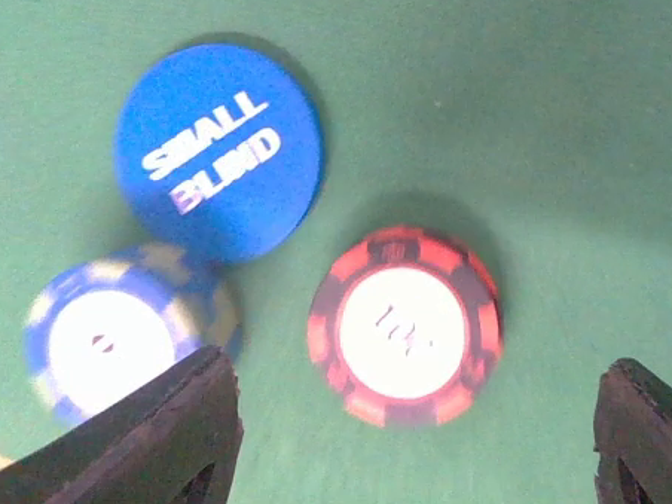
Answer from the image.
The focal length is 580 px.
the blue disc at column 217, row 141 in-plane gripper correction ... left by 0.046 metres / up by 0.023 metres
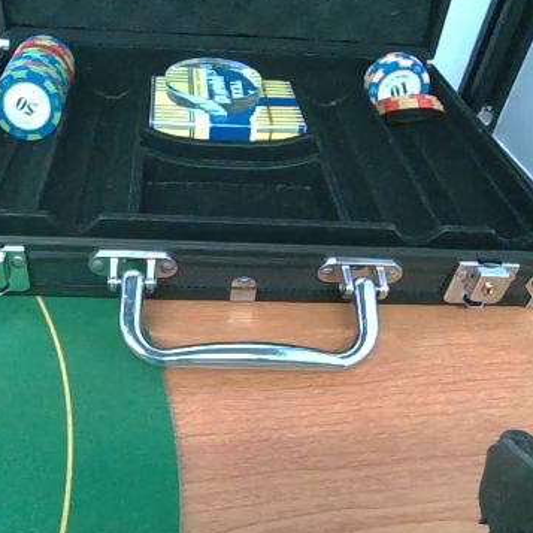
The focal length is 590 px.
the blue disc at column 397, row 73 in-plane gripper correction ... right by 0.119 metres / up by 0.013 metres
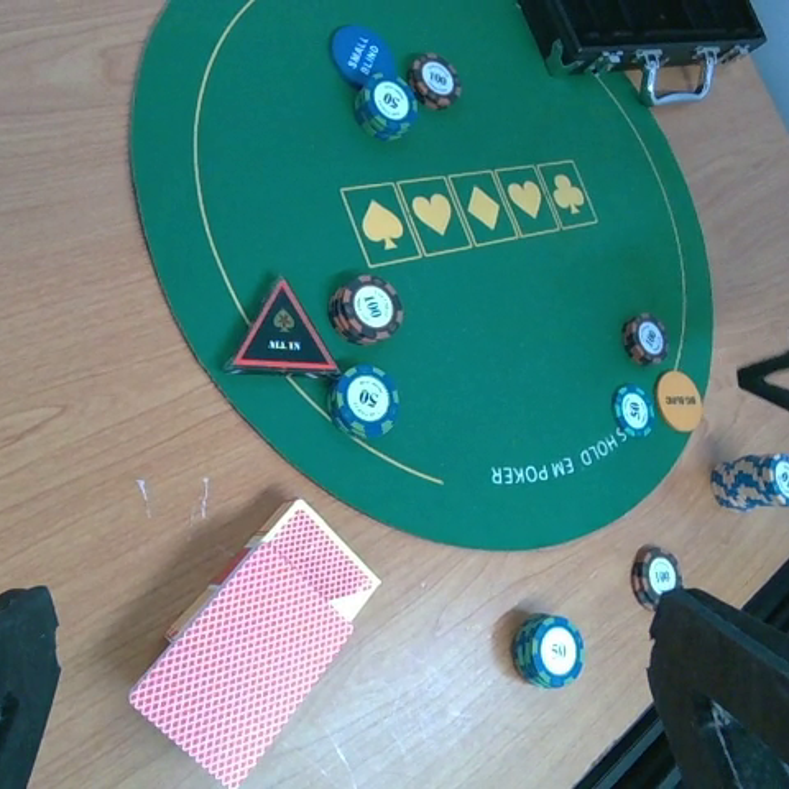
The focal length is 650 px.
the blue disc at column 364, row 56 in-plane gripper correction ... right by 0.007 metres / up by 0.100 metres
